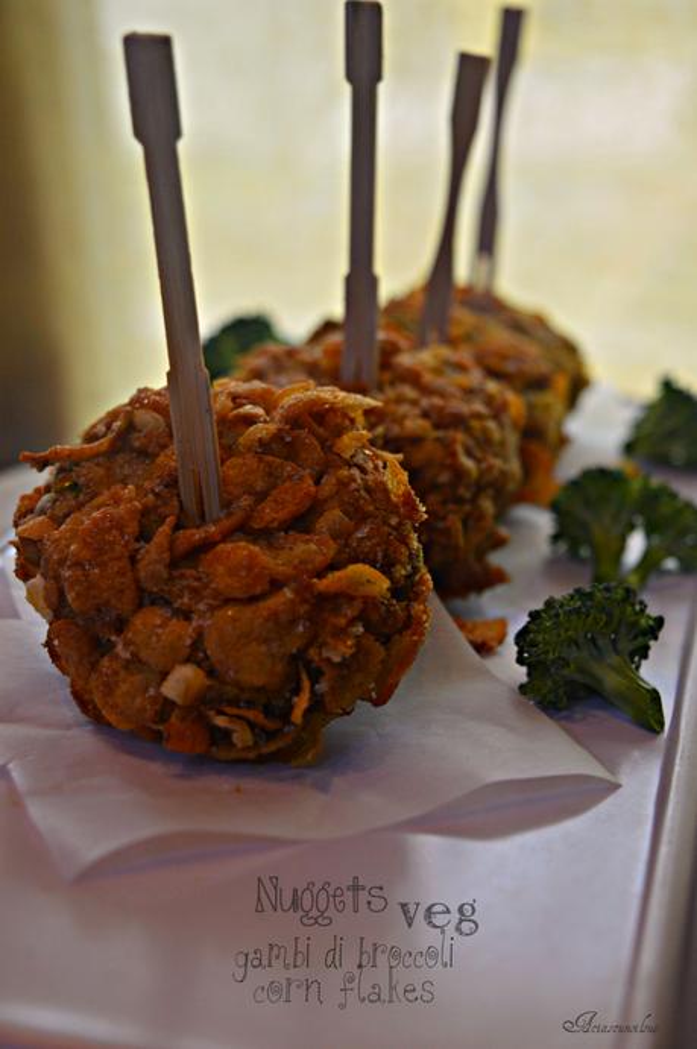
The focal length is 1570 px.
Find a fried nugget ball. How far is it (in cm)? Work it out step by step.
Location: (231, 577)
Opposite edges: (18, 574), (425, 571)
Size in pixels = sqrt((425 - 18)**2 + (574 - 571)**2) = 407 px
Real size ~ 4.8 cm
Distance = focal length * real size / size in pixels = 1570 * 4.8 / 407 = 18.5 cm
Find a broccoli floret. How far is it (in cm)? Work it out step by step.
Location: (591, 652)
Opposite edges: (526, 624), (659, 696)
Size in pixels = sqrt((659 - 526)**2 + (696 - 624)**2) = 151 px
Real size ~ 2.0 cm
Distance = focal length * real size / size in pixels = 1570 * 2.0 / 151 = 20.8 cm
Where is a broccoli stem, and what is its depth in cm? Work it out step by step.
Location: (623, 688)
Opposite edges: (580, 659), (664, 721)
Size in pixels = sqrt((664 - 580)**2 + (721 - 659)**2) = 104 px
Real size ~ 1.3 cm
Distance = focal length * real size / size in pixels = 1570 * 1.3 / 104 = 19.6 cm
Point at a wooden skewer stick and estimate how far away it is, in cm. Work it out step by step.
Location: (173, 275)
Opposite edges: (146, 34), (201, 521)
Size in pixels = sqrt((201 - 146)**2 + (521 - 34)**2) = 490 px
Real size ~ 5.6 cm
Distance = focal length * real size / size in pixels = 1570 * 5.6 / 490 = 17.9 cm
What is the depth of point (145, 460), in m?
0.193
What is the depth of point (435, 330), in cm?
26.3
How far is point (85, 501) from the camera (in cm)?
19.0
